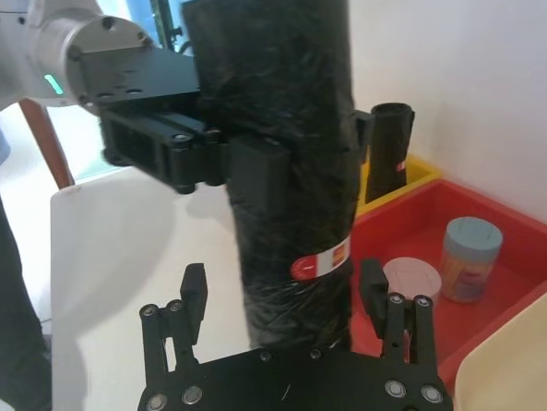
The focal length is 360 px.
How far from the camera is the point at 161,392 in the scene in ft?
0.345

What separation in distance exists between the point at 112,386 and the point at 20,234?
1745 mm

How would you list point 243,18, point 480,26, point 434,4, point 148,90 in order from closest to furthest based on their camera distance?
1. point 243,18
2. point 148,90
3. point 480,26
4. point 434,4

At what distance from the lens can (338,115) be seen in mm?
111

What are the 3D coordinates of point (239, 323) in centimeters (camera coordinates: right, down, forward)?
(-3.7, 12.9, 39.6)

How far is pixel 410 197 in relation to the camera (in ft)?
1.434

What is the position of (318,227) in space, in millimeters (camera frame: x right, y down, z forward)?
(15, 8, 124)

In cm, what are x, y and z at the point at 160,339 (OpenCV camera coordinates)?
(-4.3, 5.1, 13.7)

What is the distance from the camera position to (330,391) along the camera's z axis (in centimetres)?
10.3

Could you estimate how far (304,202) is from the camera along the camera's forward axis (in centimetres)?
11.8

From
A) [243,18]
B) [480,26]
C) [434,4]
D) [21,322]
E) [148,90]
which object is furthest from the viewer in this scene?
[21,322]

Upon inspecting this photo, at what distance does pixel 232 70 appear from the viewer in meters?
0.106

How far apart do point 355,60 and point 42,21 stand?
0.448m

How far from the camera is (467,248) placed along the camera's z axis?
341 millimetres

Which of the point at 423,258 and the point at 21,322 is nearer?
the point at 423,258

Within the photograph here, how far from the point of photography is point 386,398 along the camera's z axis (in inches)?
3.96

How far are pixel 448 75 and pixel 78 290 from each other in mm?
535

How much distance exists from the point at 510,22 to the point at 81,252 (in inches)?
23.36

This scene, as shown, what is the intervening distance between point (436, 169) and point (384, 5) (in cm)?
22.9

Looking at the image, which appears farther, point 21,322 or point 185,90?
point 21,322

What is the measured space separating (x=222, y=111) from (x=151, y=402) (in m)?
0.090

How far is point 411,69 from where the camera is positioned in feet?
1.560
